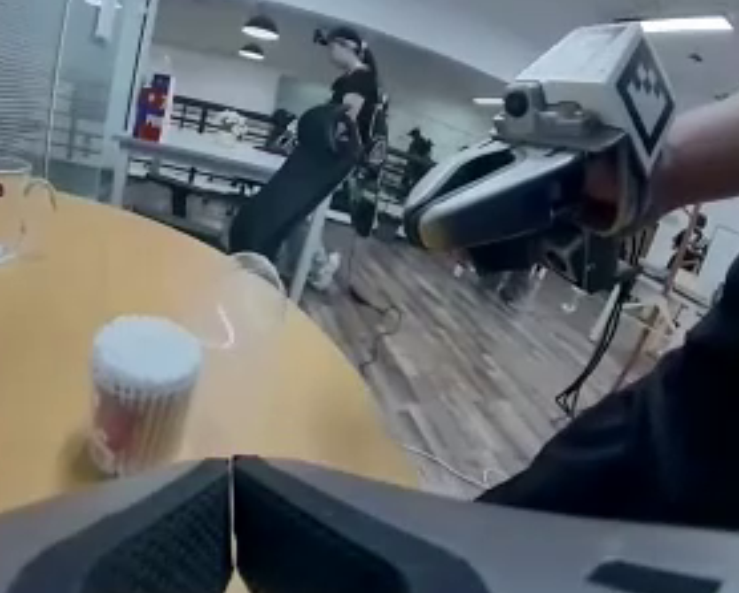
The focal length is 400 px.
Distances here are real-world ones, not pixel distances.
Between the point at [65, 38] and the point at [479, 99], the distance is 4.2 meters.
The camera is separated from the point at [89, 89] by 1.8 meters.
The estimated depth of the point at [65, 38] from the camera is 1.3 meters.
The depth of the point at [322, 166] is 1.2 meters.
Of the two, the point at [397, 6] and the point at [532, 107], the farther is the point at [397, 6].
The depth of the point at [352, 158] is 1.2 meters.
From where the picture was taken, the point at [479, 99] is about 4.3 meters away.
